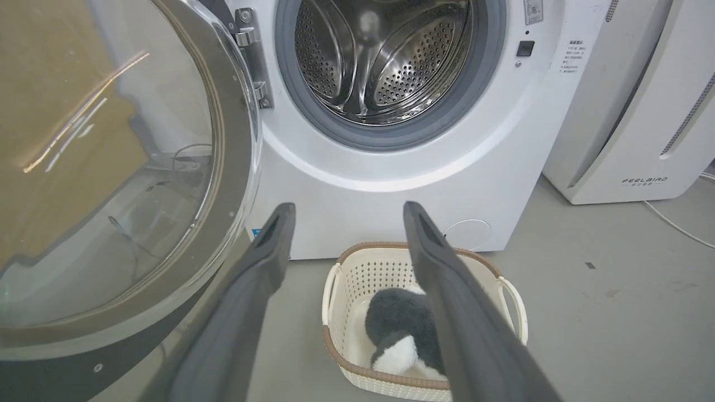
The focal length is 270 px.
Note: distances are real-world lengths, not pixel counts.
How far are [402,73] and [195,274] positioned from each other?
2.394 feet

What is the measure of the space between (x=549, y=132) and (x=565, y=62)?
0.384 feet

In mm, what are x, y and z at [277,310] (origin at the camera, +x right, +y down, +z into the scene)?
(-166, 257, 596)

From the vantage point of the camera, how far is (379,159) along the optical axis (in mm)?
515

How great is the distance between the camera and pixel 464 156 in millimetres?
510

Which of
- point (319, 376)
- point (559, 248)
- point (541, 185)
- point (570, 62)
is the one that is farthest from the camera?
point (541, 185)

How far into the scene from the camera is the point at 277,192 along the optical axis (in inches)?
21.13

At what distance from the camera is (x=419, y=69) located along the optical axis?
77.4cm

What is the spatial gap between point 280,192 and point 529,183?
49.5 centimetres

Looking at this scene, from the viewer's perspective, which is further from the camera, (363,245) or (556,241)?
(556,241)

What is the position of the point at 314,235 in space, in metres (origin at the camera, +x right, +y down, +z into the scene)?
(-0.088, 0.095, 0.612)

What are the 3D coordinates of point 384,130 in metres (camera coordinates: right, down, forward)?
(0.058, -0.117, 0.503)

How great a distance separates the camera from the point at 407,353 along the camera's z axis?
1.385ft

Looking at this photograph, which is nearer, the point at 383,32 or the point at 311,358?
the point at 311,358

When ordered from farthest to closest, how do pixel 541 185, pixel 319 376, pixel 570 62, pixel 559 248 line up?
pixel 541 185
pixel 559 248
pixel 319 376
pixel 570 62

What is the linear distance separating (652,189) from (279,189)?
1.060 meters

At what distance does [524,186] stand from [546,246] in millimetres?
283

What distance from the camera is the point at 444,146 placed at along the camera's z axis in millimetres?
499

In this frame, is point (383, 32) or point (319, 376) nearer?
point (319, 376)

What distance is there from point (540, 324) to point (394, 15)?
0.802 meters

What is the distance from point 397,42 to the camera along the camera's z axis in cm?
74.4

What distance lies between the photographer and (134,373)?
497 millimetres

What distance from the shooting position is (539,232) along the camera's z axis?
741 mm
